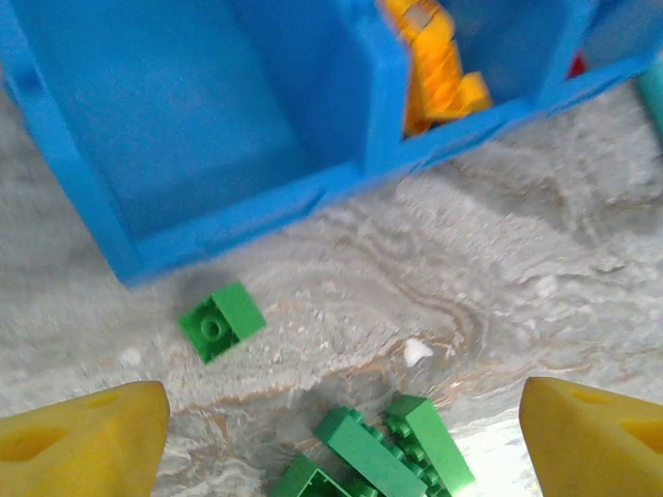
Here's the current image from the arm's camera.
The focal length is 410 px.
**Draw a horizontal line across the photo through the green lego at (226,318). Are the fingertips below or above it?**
The fingertips appear below the green lego at (226,318) in the photo.

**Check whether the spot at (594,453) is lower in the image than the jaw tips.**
Yes.

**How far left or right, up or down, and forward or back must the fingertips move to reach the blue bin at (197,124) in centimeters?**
9.7 centimetres left, 3.0 centimetres up and 21.1 centimetres forward.

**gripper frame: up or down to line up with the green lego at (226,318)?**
Move down.

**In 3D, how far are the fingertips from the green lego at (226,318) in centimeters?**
14.0 centimetres away.

